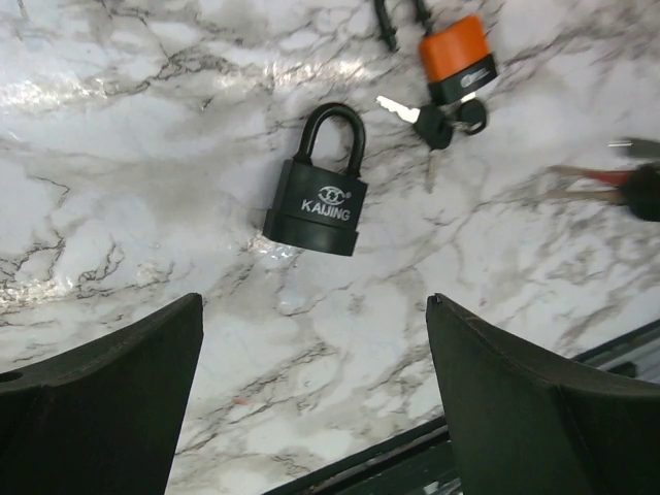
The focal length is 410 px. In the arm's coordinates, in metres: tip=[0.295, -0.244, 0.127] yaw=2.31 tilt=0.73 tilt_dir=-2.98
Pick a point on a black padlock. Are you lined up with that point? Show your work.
Black padlock: at (315, 211)
Where the gripper would land, going straight down: (241, 236)
Error right in the picture ≈ 0.037 m
Error up in the picture ≈ 0.017 m
Picture right, in the arm's axes = (cos(yaw), sin(yaw)) = (cos(2.31), sin(2.31)) = (-0.674, 0.739)
Picture up, in the arm's axes = (-sin(yaw), cos(yaw)) = (-0.739, -0.674)
Move = error right × picture right + error up × picture up = 0.037 × (-0.674, 0.739) + 0.017 × (-0.739, -0.674) = (-0.038, 0.016) m
Goal = tip + move = (0.295, -0.244) + (-0.038, 0.016) = (0.257, -0.228) m
Distance to move = √((-0.038)² + 0.016²) = 0.041 m
Lined up (within 0.02 m)? 0.041 ≥ 0.02, so no
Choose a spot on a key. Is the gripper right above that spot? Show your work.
Key: at (431, 126)
Where the gripper would land, going straight down: (241, 236)
Error right in the picture ≈ 0.129 m
Error up in the picture ≈ 0.065 m
Picture right, in the arm's axes = (cos(yaw), sin(yaw)) = (cos(2.31), sin(2.31)) = (-0.674, 0.739)
Picture up, in the arm's axes = (-sin(yaw), cos(yaw)) = (-0.739, -0.674)
Move = error right × picture right + error up × picture up = 0.129 × (-0.674, 0.739) + 0.065 × (-0.739, -0.674) = (-0.135, 0.052) m
Goal = tip + move = (0.295, -0.244) + (-0.135, 0.052) = (0.160, -0.192) m
Distance to move = √((-0.135)² + 0.052²) = 0.145 m
Lined up (within 0.02 m)? 0.145 ≥ 0.02, so no
